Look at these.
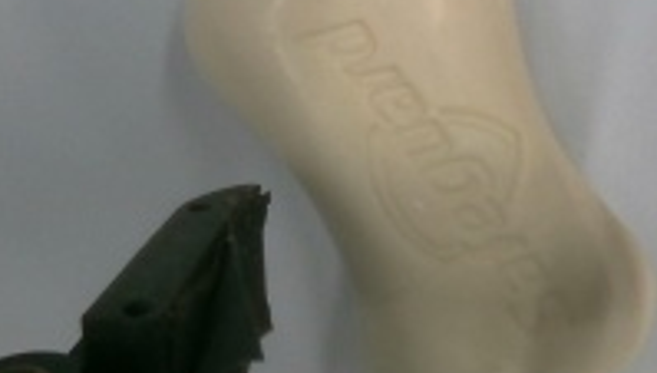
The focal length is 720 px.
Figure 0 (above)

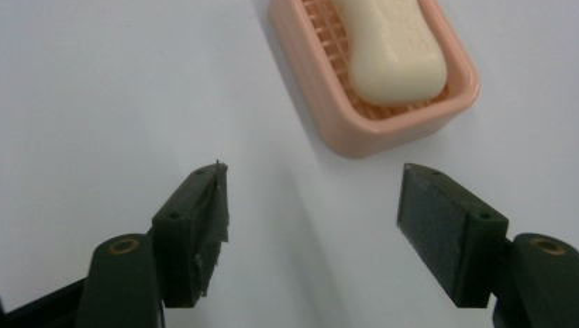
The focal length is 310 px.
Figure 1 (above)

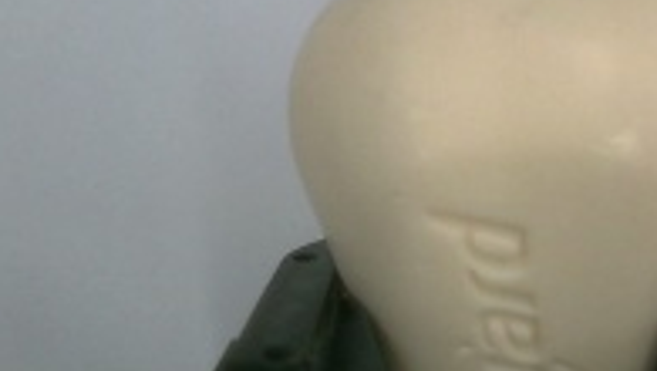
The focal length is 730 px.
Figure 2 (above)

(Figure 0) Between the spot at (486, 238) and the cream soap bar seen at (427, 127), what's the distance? 0.020m
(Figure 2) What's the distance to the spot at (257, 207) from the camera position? 0.172m
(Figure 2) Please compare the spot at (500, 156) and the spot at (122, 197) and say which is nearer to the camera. The spot at (500, 156)
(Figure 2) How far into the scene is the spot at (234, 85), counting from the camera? 0.174m
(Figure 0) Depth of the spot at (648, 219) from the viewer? 0.135m
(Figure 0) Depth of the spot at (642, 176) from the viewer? 0.133m
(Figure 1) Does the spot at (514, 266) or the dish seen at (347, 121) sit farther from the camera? The dish seen at (347, 121)
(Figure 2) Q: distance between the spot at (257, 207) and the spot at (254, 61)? 0.033m
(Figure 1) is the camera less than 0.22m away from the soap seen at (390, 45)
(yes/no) Yes
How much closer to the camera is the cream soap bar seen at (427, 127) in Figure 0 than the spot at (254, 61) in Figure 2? 0.064m
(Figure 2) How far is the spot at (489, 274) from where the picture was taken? 0.076m
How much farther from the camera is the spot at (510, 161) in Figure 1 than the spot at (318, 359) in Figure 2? 0.116m
